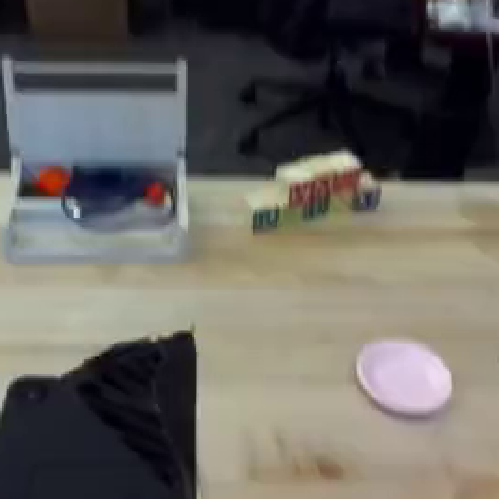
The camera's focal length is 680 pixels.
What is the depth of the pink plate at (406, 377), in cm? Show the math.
Real size ≈ 7.9 cm
Edges: (358, 377), (451, 377)
Size in the image = 451 - 358 = 93 px
Depth = focal length × real size / size in the image = 680 × 7.9 / 93 = 57.8 cm
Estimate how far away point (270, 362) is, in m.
0.59
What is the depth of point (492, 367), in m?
0.59
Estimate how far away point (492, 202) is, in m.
0.78
